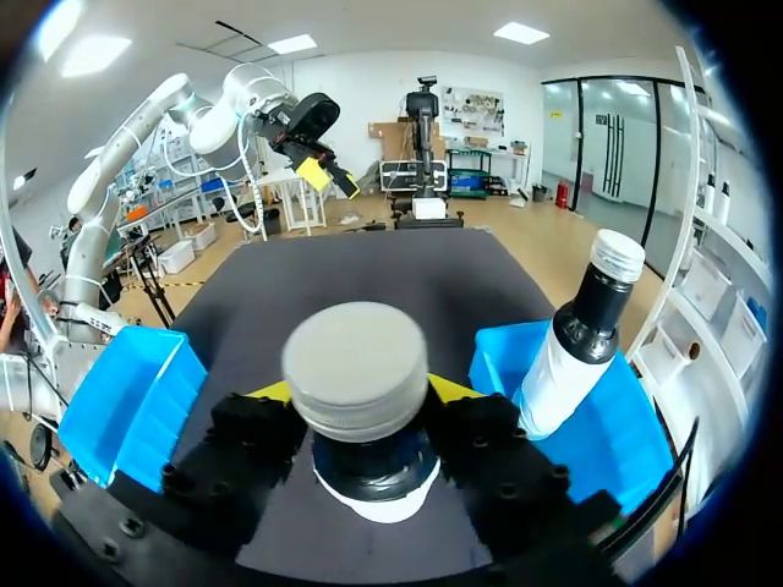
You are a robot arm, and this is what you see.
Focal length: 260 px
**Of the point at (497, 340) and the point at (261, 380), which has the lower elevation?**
The point at (261, 380)

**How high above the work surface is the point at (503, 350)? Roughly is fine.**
4 centimeters

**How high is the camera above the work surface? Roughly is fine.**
25 centimeters

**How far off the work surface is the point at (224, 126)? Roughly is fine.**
31 centimeters

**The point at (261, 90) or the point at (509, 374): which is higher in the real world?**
The point at (261, 90)

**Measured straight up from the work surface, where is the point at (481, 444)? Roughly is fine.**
17 centimeters

